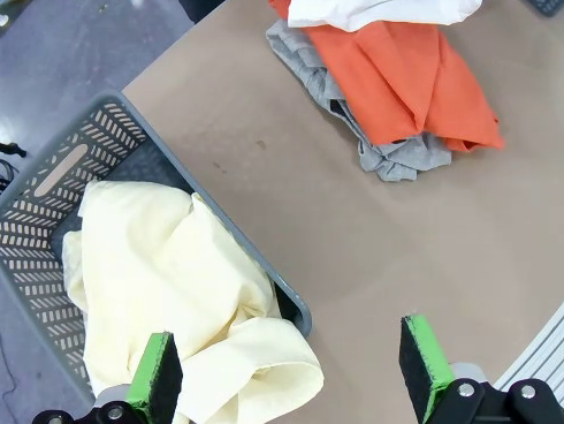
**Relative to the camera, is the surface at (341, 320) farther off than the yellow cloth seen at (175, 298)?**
Yep

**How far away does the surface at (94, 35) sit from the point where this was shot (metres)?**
1.507 m

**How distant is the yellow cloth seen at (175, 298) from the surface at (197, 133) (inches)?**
8.7 in

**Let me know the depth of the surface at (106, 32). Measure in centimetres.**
150.3 cm

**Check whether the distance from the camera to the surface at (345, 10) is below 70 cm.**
Yep

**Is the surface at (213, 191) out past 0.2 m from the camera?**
Yep

